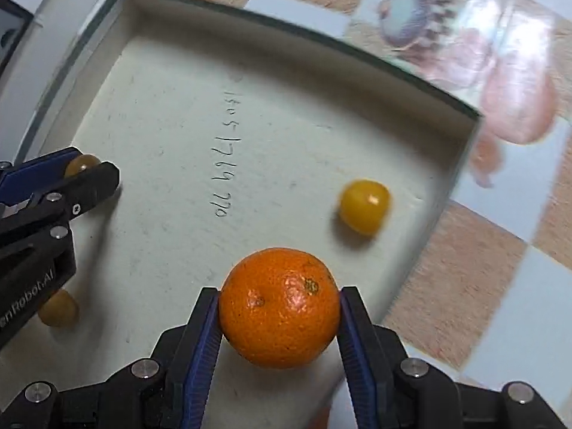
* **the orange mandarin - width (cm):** 3.5
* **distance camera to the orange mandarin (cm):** 9.6
